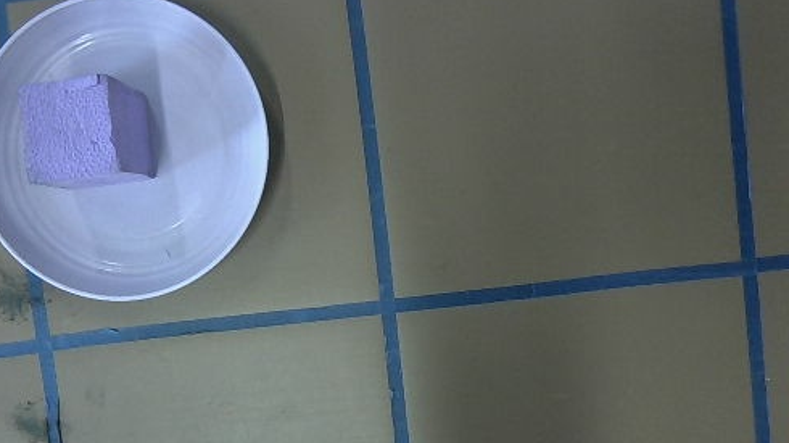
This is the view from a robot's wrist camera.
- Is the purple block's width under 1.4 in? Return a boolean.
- false
